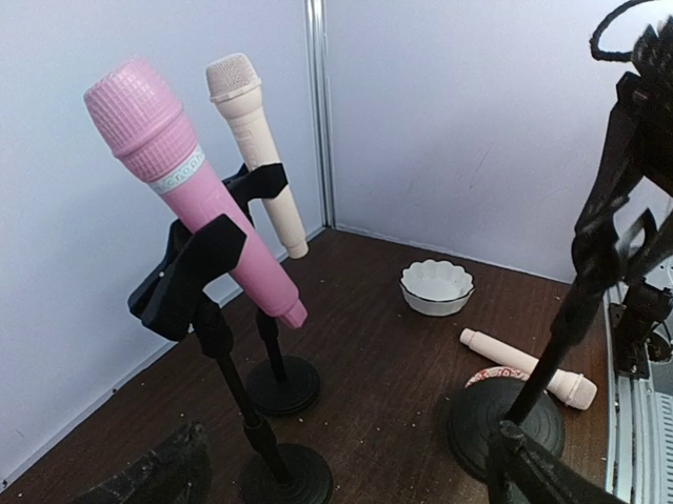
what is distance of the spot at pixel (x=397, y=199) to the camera 0.875 m
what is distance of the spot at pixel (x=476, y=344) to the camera 0.512 m
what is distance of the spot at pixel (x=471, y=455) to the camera 0.342 m
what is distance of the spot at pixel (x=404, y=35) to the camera 0.672 m
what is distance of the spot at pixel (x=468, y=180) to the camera 0.755 m
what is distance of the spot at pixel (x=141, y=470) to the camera 0.061 m
